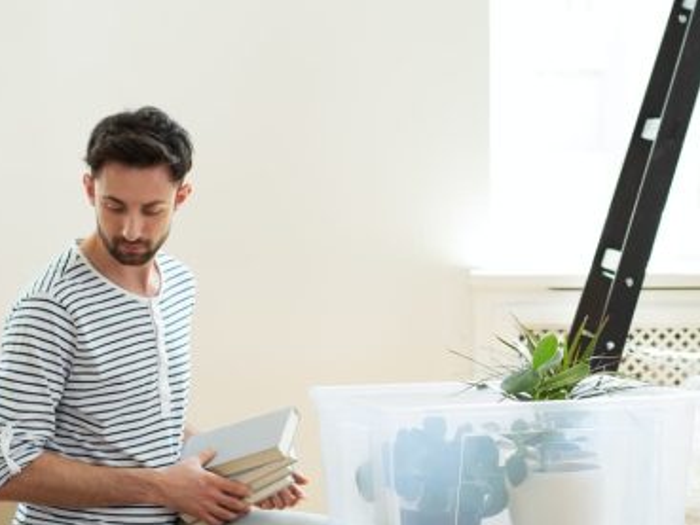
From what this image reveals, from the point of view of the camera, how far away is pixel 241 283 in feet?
14.3

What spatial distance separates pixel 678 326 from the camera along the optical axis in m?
4.35

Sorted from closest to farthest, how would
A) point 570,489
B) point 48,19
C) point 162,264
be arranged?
point 570,489 < point 162,264 < point 48,19

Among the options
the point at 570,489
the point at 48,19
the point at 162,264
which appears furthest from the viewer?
the point at 48,19

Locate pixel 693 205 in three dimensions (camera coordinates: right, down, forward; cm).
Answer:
(81, -13, 462)

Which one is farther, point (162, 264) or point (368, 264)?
point (368, 264)

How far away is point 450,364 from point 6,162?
1.07 m

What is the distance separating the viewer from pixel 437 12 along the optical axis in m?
4.34

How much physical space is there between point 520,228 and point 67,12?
3.77 ft

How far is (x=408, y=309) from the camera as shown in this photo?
4335mm

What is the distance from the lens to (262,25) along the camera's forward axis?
435cm

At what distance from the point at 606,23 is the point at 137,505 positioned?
2.07 metres

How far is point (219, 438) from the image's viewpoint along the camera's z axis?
319 centimetres

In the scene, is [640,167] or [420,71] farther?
[420,71]

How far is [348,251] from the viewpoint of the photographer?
171 inches

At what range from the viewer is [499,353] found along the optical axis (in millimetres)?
4316

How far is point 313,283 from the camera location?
4.35 m

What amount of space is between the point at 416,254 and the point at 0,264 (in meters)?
0.91

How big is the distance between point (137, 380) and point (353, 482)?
478mm

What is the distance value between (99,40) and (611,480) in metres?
1.99

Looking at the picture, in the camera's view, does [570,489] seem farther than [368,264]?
No

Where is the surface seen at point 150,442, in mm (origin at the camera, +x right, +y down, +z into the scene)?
(-314, 284, 3090)

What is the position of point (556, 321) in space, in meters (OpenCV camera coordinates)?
(0.45, 0.13, 4.28)
